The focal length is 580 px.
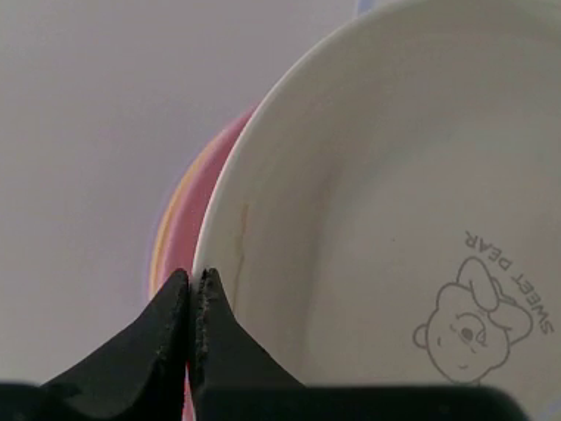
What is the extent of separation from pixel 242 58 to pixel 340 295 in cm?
28.7

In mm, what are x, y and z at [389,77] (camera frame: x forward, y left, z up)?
(177, -32, 40)

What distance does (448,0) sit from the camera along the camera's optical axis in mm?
171

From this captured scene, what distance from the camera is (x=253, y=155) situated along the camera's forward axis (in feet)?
0.516

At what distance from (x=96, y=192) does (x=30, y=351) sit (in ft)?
0.358

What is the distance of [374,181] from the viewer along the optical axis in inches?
7.18

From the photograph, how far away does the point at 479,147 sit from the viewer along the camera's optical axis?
188 mm

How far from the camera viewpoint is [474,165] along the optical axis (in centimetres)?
18.7

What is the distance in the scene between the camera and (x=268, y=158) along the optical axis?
0.163m

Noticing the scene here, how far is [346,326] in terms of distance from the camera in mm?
175

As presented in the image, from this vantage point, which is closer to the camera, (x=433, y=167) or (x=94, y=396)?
(x=94, y=396)

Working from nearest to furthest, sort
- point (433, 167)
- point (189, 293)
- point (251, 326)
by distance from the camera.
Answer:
point (189, 293) → point (251, 326) → point (433, 167)

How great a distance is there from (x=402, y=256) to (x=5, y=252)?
0.266 m

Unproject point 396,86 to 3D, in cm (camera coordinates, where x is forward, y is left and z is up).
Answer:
(17.8, -3.4, 3.7)

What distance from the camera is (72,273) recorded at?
0.359m

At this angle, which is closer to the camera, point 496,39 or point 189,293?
point 189,293

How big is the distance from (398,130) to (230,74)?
10.14 inches

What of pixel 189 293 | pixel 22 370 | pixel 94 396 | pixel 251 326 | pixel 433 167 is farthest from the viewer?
pixel 22 370

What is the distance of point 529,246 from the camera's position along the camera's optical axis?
0.185 m

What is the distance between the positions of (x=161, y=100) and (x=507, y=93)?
0.858 ft

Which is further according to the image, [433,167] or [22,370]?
[22,370]

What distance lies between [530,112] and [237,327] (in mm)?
130

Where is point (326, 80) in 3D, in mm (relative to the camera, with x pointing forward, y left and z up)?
(168, -13, 37)
